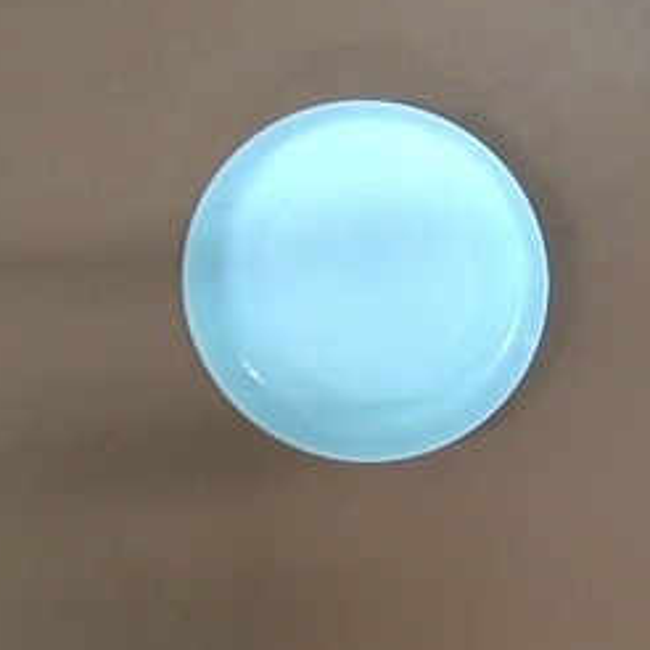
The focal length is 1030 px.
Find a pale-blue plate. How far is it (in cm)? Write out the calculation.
Position in the image: (365, 276)
Opposite edges: (236, 151), (496, 411)
Span in the image = sqrt((496 - 236)^2 + (411 - 151)^2) = 368 px
Actual span: about 18.6 cm
Distance from the camera = focal length * actual span / span in the image = 1030 * 18.6 / 368 = 52.1 cm
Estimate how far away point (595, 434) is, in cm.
54.0
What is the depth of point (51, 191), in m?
0.529
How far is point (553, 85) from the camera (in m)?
0.502
